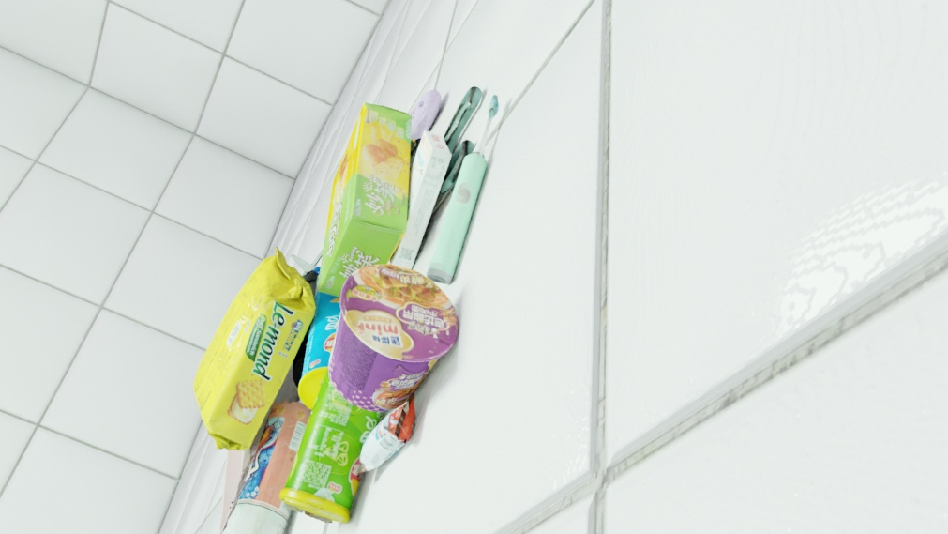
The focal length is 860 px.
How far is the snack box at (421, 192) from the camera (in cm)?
103.9
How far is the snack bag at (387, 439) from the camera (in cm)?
78.1
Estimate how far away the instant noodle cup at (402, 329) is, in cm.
78.4
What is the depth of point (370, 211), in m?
1.064
